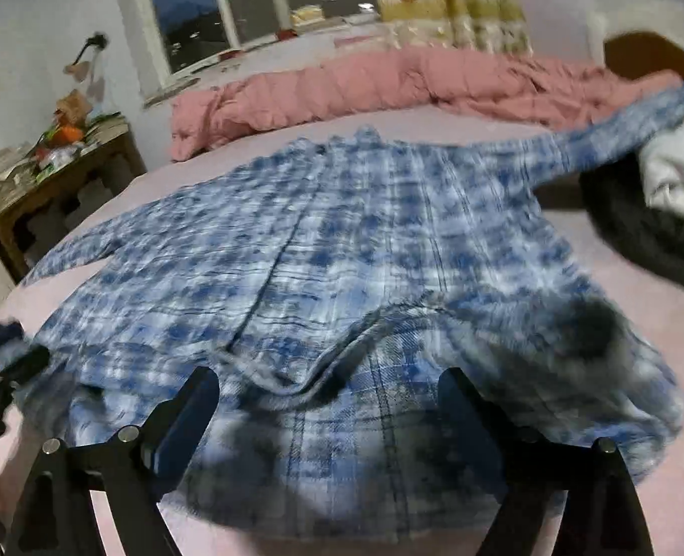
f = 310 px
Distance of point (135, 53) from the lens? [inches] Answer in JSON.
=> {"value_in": 40.3}
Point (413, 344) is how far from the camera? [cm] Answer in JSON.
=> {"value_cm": 17.5}
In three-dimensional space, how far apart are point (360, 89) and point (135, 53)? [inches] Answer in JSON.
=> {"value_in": 51.3}
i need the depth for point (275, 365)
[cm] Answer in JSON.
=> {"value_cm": 18.0}
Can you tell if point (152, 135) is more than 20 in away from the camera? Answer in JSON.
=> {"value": true}
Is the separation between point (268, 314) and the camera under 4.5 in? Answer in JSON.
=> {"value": false}
